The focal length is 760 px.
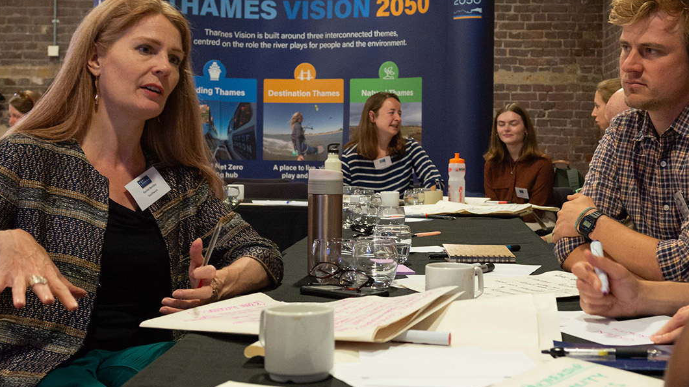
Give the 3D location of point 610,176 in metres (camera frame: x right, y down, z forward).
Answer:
(0.71, -0.04, 1.97)

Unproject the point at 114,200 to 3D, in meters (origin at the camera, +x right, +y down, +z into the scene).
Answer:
(-0.53, 0.02, 1.80)

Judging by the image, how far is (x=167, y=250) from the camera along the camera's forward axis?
71.0 inches

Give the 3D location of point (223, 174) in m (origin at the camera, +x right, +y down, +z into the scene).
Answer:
(-1.05, -0.17, 6.79)

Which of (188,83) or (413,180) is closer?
(188,83)

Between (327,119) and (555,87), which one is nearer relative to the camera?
(327,119)

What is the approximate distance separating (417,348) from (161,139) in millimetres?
1102

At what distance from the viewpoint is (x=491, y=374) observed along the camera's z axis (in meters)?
0.94

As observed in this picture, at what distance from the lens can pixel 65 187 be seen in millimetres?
1715

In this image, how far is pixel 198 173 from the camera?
199 centimetres

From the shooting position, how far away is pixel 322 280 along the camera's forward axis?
1633 millimetres

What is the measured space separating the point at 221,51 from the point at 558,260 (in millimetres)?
5014

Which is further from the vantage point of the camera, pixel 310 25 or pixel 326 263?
pixel 310 25

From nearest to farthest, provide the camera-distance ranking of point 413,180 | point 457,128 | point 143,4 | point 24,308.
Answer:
point 24,308 < point 143,4 < point 413,180 < point 457,128

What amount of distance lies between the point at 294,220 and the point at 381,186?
0.81 m

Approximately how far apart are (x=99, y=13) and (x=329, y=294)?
35.5 inches

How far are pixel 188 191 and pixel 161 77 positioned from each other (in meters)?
0.29

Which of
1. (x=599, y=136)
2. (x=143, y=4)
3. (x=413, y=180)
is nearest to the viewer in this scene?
(x=143, y=4)

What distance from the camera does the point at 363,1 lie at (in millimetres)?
6410

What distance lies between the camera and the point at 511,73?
804 cm

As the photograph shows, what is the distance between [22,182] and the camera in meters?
1.65

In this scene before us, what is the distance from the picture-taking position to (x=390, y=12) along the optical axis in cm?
633

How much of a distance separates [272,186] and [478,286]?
3.79 meters
